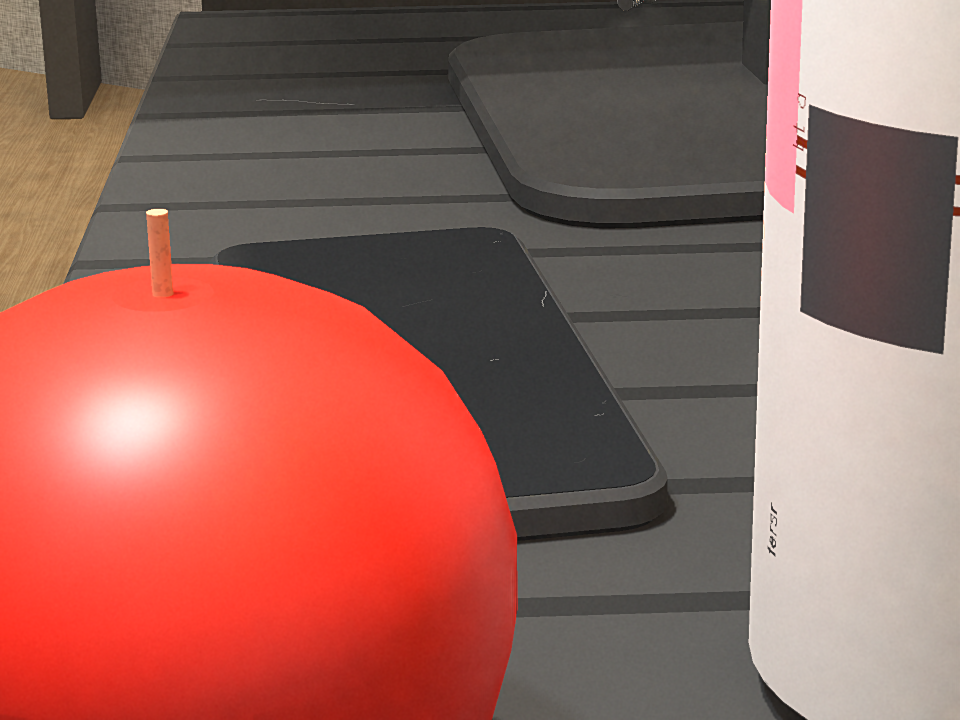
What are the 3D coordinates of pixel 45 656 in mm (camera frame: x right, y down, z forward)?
(-46, 32, 231)

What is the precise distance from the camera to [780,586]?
0.986ft

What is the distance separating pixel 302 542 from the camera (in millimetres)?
235

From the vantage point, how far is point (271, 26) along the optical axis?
728 mm

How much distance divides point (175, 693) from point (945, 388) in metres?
0.10

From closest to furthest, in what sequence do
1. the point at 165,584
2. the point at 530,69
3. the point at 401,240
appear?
the point at 165,584, the point at 401,240, the point at 530,69

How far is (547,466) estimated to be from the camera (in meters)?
0.38

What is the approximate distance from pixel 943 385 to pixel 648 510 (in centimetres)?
10.6

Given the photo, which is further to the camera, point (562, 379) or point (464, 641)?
point (562, 379)

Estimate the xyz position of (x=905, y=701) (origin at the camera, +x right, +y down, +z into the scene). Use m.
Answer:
(0.057, 0.045, 0.288)

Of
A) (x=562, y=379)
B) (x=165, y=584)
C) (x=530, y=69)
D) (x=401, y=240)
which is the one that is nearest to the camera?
(x=165, y=584)

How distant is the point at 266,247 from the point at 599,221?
3.30 inches

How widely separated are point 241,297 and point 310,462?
0.03 m

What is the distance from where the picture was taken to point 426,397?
25.7cm

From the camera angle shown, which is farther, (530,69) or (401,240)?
(530,69)

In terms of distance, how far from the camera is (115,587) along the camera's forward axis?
230mm

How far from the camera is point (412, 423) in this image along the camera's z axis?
25.1 cm

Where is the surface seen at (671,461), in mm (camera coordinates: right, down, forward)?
(35, 19, 396)

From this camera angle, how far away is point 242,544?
23.2cm

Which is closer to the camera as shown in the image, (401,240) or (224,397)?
(224,397)

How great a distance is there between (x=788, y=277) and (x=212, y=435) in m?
0.09

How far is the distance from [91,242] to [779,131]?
0.27 m

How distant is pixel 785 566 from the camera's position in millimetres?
298
